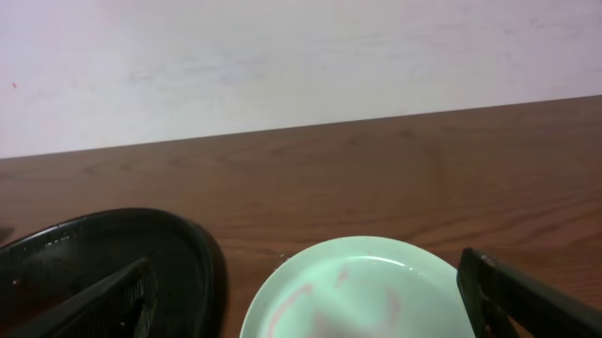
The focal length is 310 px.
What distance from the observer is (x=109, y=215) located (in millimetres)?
417

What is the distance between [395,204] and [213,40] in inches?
16.61

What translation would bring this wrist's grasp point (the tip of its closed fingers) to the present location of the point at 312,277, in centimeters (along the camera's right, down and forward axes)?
(1.3, 6.4, 18.0)

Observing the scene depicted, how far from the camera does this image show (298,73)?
564 mm

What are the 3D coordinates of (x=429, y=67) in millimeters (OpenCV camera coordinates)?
(234, -180, 542)

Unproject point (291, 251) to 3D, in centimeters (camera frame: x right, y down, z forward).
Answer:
(-0.8, 9.1, 33.4)

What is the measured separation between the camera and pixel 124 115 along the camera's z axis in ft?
2.101

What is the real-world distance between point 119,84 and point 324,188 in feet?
1.553

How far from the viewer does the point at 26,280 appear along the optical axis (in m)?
0.350

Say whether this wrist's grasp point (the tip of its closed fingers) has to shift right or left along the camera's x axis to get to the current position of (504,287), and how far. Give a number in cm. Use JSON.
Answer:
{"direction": "right", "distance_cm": 5.1}

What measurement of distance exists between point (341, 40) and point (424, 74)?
0.163 metres

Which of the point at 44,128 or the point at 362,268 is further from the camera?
the point at 44,128

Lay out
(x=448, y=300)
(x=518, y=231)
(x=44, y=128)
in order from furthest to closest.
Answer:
(x=44, y=128)
(x=518, y=231)
(x=448, y=300)

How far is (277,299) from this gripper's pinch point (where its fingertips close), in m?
0.179

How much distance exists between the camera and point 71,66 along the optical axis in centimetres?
59.2

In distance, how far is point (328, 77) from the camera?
56.5 cm

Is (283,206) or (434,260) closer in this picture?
(434,260)

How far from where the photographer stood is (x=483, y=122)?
0.519m

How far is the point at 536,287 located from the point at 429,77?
0.551m

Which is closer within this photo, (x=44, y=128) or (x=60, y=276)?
(x=60, y=276)

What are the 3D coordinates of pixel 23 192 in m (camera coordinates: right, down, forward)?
(-0.505, 0.046, 0.556)

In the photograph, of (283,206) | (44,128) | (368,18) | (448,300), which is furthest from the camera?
(44,128)

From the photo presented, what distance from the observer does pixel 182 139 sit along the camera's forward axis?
2.165 feet

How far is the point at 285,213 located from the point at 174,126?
381 millimetres

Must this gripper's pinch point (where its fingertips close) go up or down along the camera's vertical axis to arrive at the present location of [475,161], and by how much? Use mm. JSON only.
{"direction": "up", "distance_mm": 44}

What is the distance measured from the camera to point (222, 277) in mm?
317

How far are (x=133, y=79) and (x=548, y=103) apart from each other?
2.557 feet
